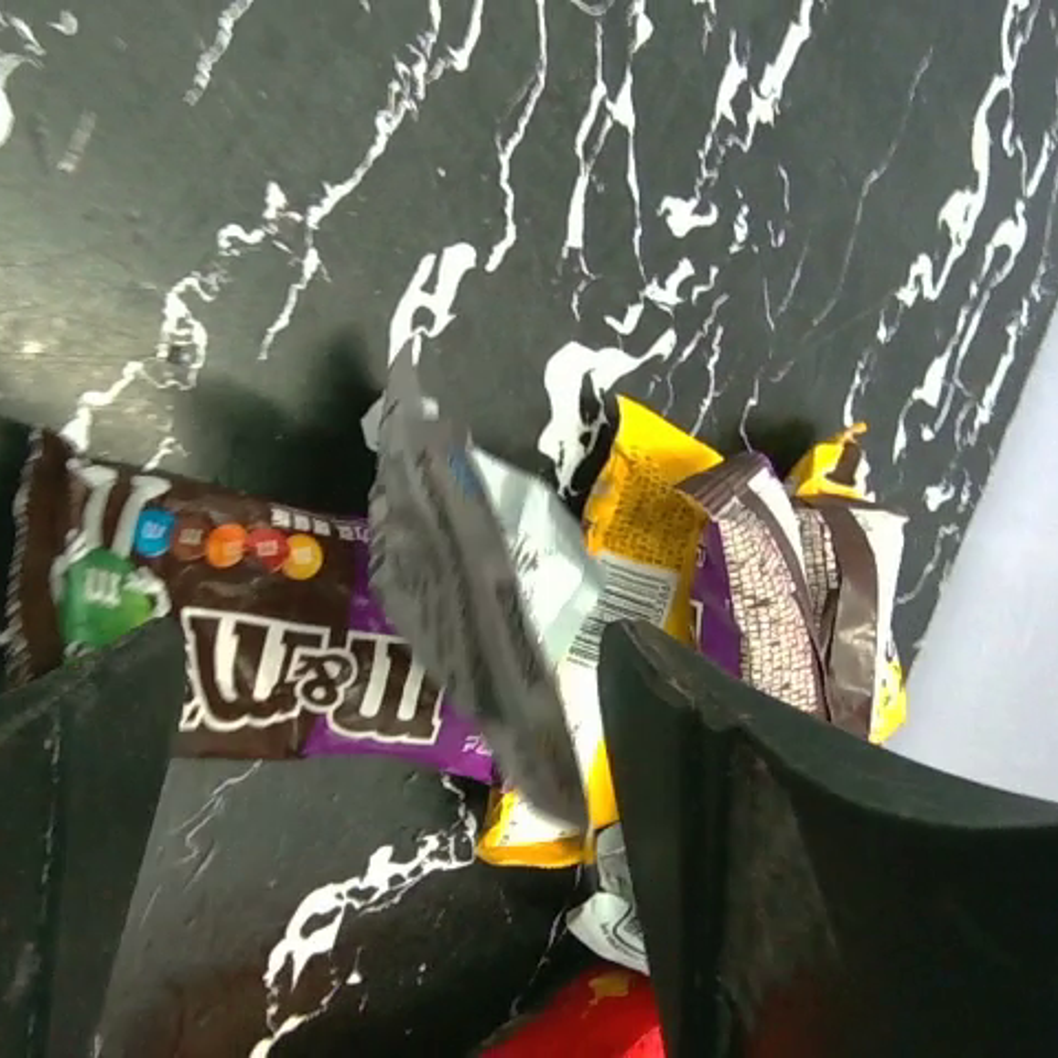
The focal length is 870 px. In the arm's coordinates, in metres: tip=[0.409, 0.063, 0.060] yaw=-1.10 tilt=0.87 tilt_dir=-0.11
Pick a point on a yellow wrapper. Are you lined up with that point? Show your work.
Yellow wrapper: pixel (660, 530)
Going straight down, the gripper lands at: (313, 598)
Gap right in the picture ≈ 0.096 m
Gap up in the picture ≈ 0.005 m
Picture right, in the arm's axes = (cos(yaw), sin(yaw)) = (cos(-1.10), sin(-1.10)) = (0.454, -0.891)
Picture up, in the arm's axes = (-sin(yaw), cos(yaw)) = (0.891, 0.454)
Move = gap right × picture right + gap up × picture up = 0.096 × (0.454, -0.891) + 0.005 × (0.891, 0.454) = (0.048, -0.083) m
Goal = tip + move = (0.409, 0.063) + (0.048, -0.083) = (0.457, -0.020) m
Length of the move = √(0.048² + (-0.083)²) = 0.096 m
Lined up (within 0.02 m)? 0.096 ≥ 0.02, so no
